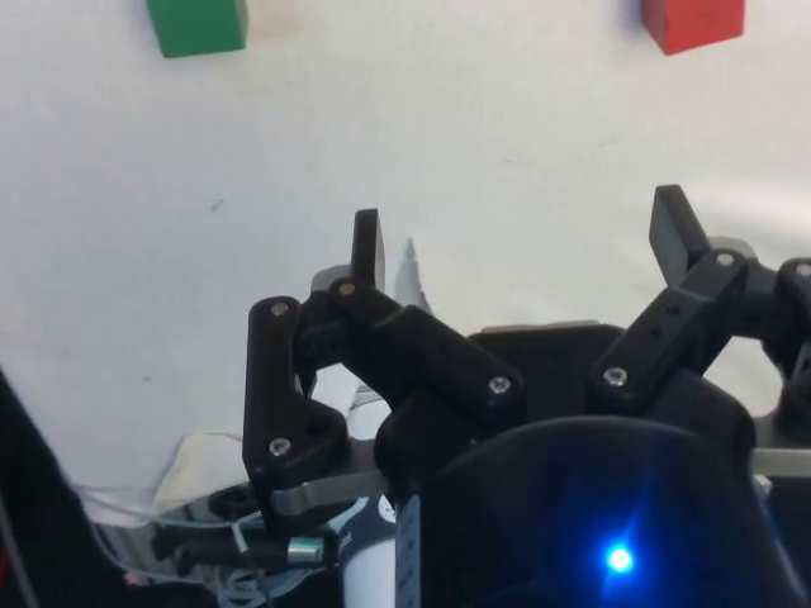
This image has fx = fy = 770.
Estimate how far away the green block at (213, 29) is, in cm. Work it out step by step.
Physical size ≈ 5.2 cm
Endpoints: (153, 29), (247, 29)
Size in the image = 247 − 153 = 94 px
Distance from the camera = focal length × physical size / size in the image = 770 × 5.2 / 94 = 42.6 cm
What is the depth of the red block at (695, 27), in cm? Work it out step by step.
Physical size ≈ 5.9 cm
Endpoints: (645, 27), (744, 27)
Size in the image = 744 − 645 = 99 px
Distance from the camera = focal length × physical size / size in the image = 770 × 5.9 / 99 = 45.9 cm
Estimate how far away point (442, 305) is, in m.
0.684
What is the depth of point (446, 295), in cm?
67.6
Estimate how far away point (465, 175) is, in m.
0.591
